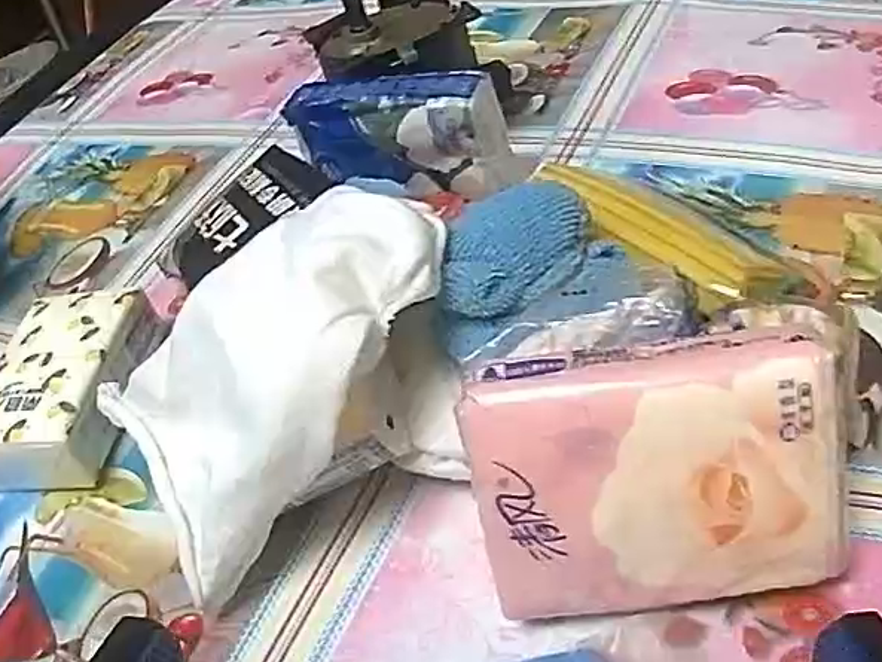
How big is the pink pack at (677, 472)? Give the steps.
Actual size: about 8.1 cm
Edge pixels: (475, 495), (844, 454)
Apparent size = sqrt((844 - 475)^2 + (495 - 454)^2) = 371 px
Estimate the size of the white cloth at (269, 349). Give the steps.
Actual size: about 9.8 cm
Edge pixels: (160, 500), (382, 194)
Apparent size = sqrt((382 - 160)^2 + (500 - 194)^2) = 378 px
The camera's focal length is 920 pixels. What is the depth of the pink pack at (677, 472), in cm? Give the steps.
Distance = focal length * actual size / apparent size = 920 * 8.1 / 371 = 20.1 cm
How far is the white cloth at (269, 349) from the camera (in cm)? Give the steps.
Distance = focal length * actual size / apparent size = 920 * 9.8 / 378 = 23.9 cm
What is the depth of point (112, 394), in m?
0.250
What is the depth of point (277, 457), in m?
0.211
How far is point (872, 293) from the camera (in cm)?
27.4
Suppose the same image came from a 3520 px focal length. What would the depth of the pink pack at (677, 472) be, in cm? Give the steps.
Distance = focal length * actual size / apparent size = 3520 * 8.1 / 371 = 76.9 cm
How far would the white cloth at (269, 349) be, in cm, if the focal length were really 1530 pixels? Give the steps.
Distance = focal length * actual size / apparent size = 1530 * 9.8 / 378 = 39.7 cm
